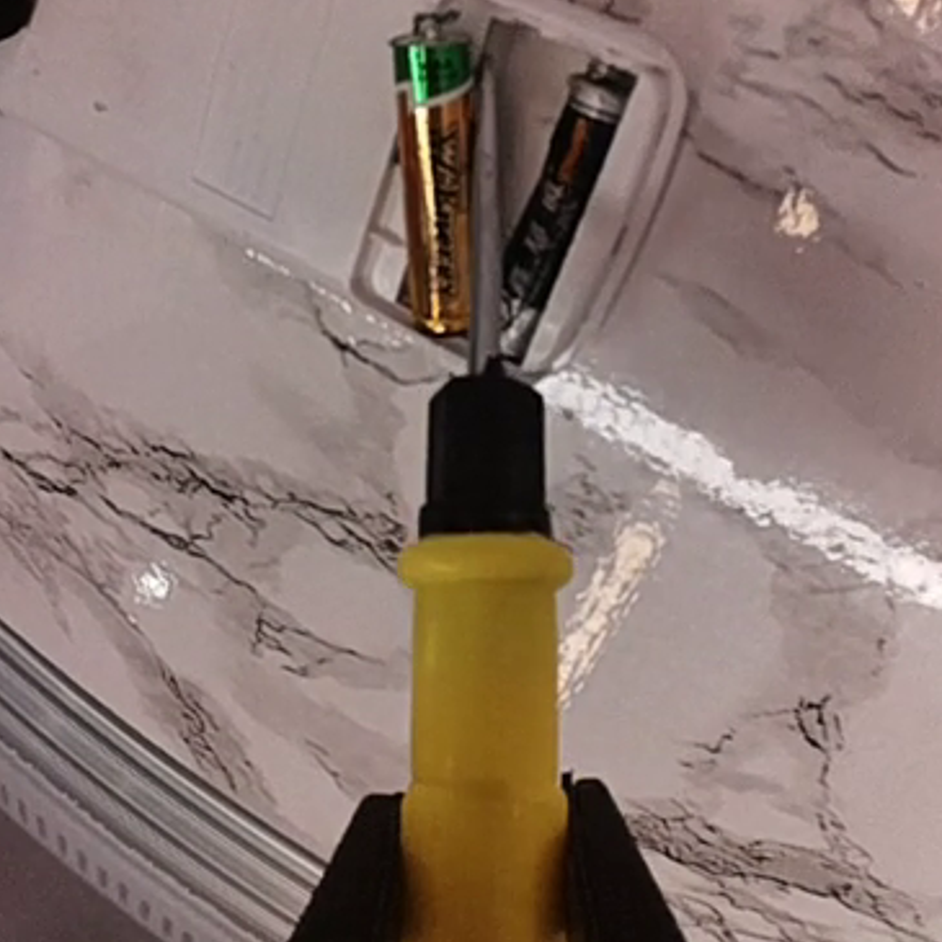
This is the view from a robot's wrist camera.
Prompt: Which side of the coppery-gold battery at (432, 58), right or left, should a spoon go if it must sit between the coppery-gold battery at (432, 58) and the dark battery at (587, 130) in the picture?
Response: right

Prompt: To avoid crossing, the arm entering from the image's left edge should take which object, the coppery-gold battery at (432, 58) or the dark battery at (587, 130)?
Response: the coppery-gold battery

